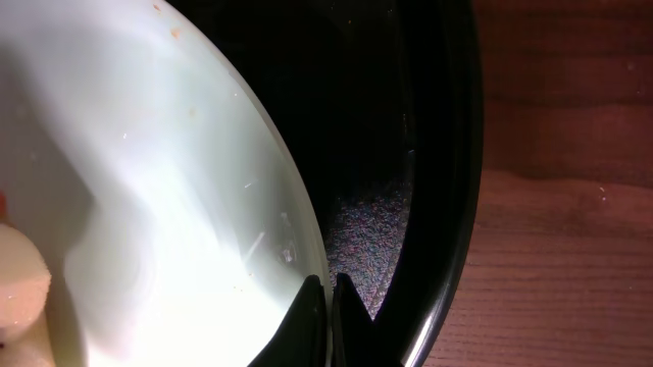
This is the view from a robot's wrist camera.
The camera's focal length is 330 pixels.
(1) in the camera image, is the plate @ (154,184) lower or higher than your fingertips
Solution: higher
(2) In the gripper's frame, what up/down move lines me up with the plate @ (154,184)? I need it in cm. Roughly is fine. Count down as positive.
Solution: -2
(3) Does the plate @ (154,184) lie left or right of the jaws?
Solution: left
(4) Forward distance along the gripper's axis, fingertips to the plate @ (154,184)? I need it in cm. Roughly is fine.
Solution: 3
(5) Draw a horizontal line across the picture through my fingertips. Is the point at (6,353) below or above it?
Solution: below
